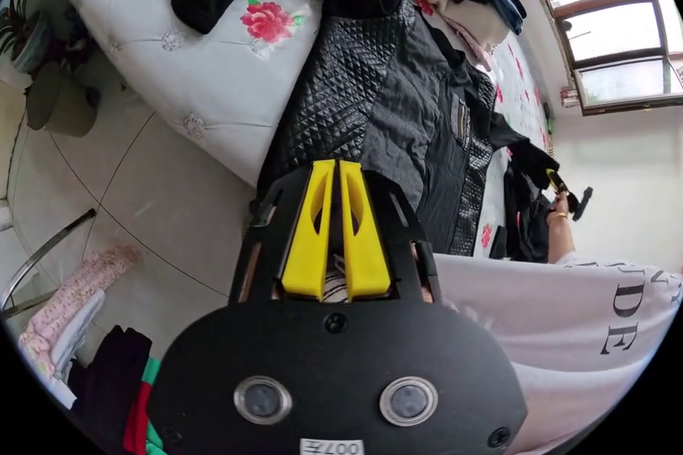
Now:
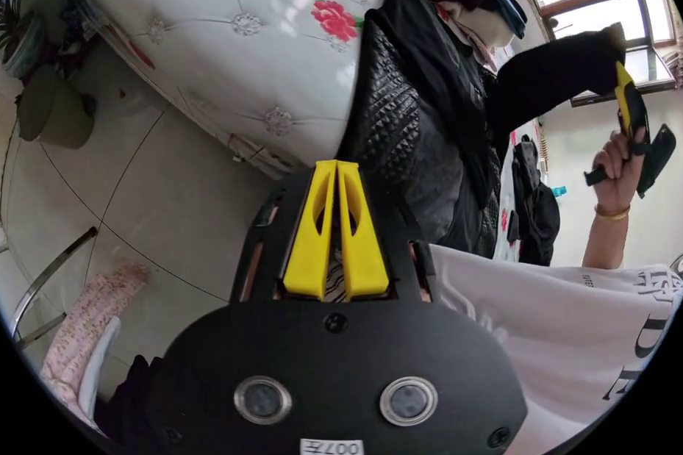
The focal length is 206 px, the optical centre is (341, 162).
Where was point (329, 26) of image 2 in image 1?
[257, 29]
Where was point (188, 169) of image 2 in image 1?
[179, 159]
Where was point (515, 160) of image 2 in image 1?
[509, 170]
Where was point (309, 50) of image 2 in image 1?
[228, 57]
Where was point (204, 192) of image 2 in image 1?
[193, 182]
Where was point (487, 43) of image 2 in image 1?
[479, 39]
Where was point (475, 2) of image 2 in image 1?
out of view
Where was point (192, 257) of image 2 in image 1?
[179, 243]
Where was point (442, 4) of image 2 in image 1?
out of view
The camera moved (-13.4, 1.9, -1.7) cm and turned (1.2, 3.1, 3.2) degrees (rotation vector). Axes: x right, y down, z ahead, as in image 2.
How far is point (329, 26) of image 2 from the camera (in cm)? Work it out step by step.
Same point in image 1: (257, 29)
Lens distortion: too large to triangulate
Depth by eye: about 27.2 cm
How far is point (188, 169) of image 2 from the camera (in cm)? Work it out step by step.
Same point in image 1: (179, 159)
Lens distortion: too large to triangulate
Depth by eye: about 82.9 cm
